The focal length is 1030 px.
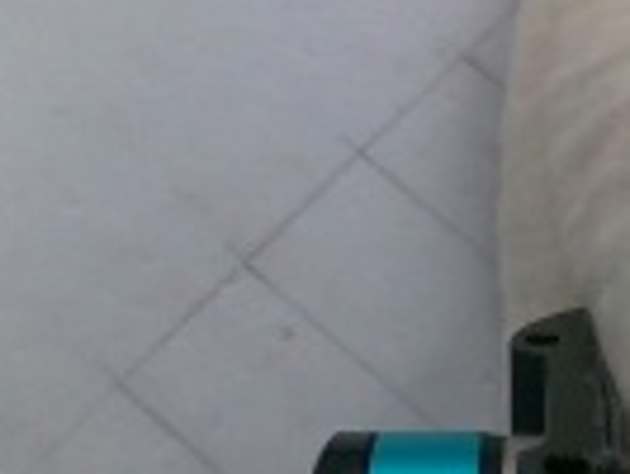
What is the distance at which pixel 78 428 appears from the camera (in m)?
0.118

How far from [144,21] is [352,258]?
0.133ft

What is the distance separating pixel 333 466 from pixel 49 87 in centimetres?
7.2

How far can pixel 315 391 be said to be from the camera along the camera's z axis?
0.119 m

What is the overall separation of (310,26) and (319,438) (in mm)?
54

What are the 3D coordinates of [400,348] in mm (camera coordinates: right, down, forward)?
(10, 13, 120)

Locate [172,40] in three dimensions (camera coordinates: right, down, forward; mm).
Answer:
(-16, -24, 138)

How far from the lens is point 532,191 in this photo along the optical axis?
10.9 centimetres

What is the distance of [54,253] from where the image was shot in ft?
0.417

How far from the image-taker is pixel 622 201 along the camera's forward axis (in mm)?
97

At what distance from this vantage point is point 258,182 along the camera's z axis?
130 mm

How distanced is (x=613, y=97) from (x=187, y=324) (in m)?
0.054

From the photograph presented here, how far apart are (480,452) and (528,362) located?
0.042 ft

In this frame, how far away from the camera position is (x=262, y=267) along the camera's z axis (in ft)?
0.411

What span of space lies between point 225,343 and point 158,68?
3.7 cm

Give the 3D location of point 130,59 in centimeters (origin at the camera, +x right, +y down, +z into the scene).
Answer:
(-2.1, -2.1, 13.7)

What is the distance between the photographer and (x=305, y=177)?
0.426 feet

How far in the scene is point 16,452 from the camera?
0.118m
